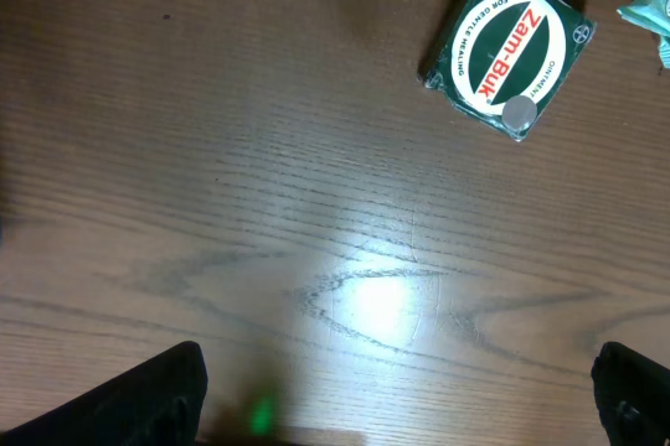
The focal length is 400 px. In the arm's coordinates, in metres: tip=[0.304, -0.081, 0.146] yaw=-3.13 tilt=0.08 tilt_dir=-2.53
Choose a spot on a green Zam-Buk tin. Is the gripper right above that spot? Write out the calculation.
Green Zam-Buk tin: at (513, 41)
Going straight down, the gripper lands at: (379, 173)
Offset right in the image ≈ 0.062 m
Offset up in the image ≈ 0.072 m
Image right, in the arm's axes = (cos(yaw), sin(yaw)) = (cos(-3.13), sin(-3.13)) = (-1.000, -0.012)
Image up, in the arm's axes = (-sin(yaw), cos(yaw)) = (0.012, -1.000)
Move = offset right * image right + offset up * image up = 0.062 * (-1.000, -0.012) + 0.072 * (0.012, -1.000) = (-0.061, -0.073) m
New position = tip + move = (0.304, -0.081) + (-0.061, -0.073) = (0.243, -0.154) m
Length of the move = sqrt((-0.061)^2 + (-0.073)^2) = 0.095 m
Lined up (within 0.02 m)? 0.095 >= 0.02, so no
